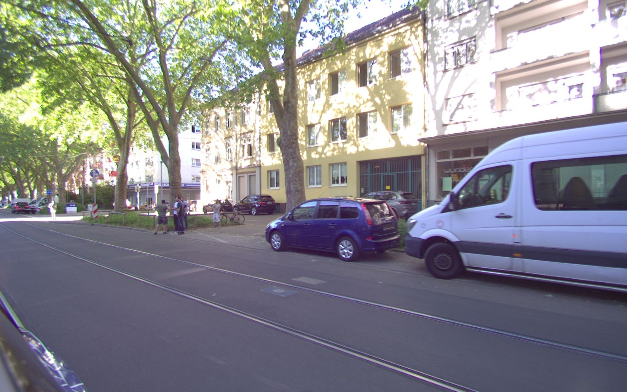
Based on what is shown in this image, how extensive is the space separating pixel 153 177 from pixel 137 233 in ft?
126

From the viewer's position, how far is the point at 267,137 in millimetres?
31274

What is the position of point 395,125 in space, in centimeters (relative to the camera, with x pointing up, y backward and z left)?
(454, -2213, -592)

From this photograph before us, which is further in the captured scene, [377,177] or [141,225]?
[377,177]

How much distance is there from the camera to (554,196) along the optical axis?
16.6 ft

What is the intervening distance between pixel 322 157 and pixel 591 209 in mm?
21863

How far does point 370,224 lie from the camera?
7.75 meters

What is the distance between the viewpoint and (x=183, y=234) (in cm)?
1535

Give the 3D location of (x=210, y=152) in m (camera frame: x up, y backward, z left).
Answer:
(5.00, -39.06, 11.82)

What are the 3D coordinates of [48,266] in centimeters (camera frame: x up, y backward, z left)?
(-158, -743, 594)

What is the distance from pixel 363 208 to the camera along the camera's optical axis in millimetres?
7969

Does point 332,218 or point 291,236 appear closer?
point 332,218

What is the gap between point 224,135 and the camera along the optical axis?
3668 cm

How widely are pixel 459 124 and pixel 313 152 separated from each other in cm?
1154

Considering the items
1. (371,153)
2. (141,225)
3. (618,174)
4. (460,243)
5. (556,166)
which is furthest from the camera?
(371,153)

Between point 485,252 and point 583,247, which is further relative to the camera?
point 485,252

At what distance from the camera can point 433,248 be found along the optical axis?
22.5 ft

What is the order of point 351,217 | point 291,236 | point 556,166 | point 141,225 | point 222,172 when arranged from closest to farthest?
point 556,166
point 351,217
point 291,236
point 141,225
point 222,172

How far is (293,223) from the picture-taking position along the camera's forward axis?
30.8ft

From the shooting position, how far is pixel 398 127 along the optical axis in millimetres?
22045

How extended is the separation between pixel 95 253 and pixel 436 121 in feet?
60.6

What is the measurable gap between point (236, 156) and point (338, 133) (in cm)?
1315

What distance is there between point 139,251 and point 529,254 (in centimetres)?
977
